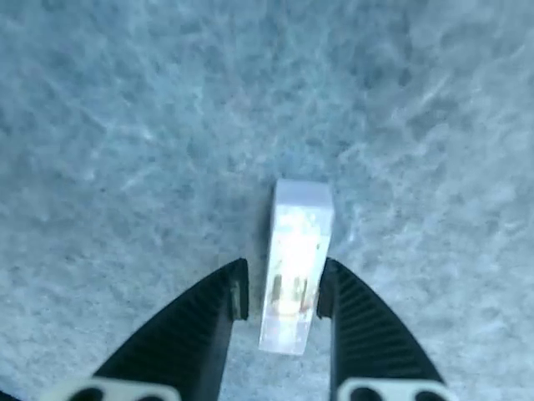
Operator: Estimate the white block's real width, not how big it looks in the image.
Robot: Somewhere near 16mm.
